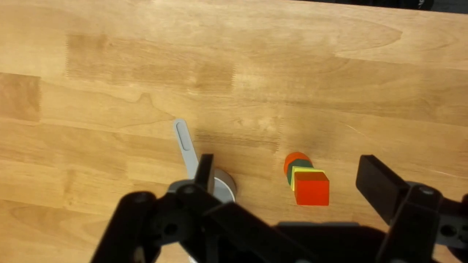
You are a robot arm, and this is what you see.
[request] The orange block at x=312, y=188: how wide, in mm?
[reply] 35 mm.
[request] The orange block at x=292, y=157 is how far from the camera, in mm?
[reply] 390 mm.
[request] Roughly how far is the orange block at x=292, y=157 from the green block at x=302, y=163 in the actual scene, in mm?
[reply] 38 mm.
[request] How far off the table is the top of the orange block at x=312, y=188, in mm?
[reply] 142 mm.
